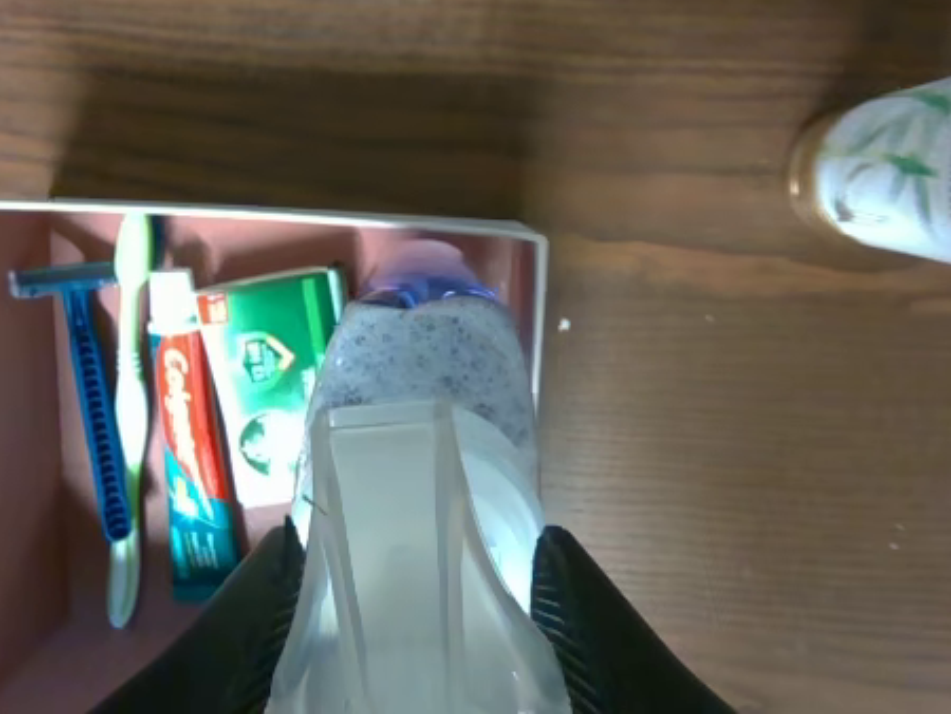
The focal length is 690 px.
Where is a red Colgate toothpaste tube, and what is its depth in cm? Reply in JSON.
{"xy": [203, 546], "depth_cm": 28.8}
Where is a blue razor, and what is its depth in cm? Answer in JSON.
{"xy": [72, 282], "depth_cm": 26.0}
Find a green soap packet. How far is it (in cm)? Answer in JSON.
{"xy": [269, 315], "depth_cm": 24.9}
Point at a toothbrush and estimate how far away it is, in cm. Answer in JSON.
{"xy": [134, 235], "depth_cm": 25.7}
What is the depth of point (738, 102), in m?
0.25
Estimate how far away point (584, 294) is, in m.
0.27
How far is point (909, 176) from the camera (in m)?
0.18
